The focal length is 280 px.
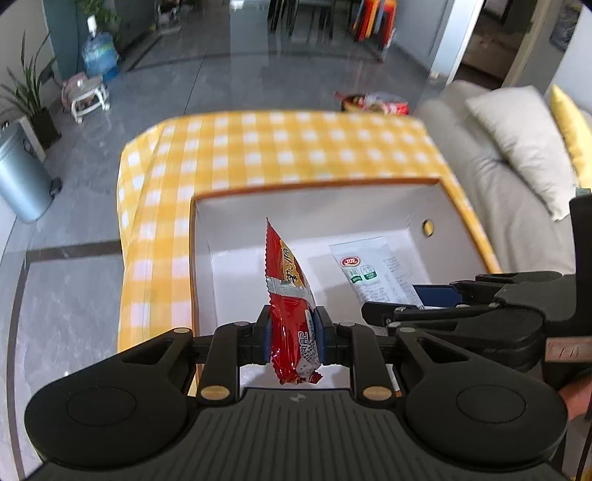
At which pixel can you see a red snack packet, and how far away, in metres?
(289, 289), 0.139 metres

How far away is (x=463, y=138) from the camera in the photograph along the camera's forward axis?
0.64 m

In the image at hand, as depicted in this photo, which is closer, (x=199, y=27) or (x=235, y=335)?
(x=235, y=335)

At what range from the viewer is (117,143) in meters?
1.04

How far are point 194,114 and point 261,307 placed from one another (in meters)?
1.23

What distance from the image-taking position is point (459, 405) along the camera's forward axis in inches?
1.92

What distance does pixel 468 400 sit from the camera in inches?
1.94

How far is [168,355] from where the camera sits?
0.07 meters

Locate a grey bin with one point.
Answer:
(19, 174)

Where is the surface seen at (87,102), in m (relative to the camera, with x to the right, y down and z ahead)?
(-1.269, -0.878, 1.128)

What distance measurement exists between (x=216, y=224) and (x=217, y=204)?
0.109ft

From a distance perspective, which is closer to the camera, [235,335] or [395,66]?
[235,335]

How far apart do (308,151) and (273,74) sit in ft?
4.49

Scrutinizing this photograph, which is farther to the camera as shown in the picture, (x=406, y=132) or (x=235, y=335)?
(x=406, y=132)

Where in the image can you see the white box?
(207, 237)

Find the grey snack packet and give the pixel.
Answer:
[374,270]

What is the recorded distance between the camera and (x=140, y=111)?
46.95 inches

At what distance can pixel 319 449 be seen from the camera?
0.04 m

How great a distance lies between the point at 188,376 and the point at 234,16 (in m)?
3.77

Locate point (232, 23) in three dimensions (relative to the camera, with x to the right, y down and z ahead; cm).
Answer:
(-71.1, -244.9, 221.3)

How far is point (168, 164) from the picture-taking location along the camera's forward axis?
16.79 inches

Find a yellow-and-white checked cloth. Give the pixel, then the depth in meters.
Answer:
(296, 148), 0.472 meters
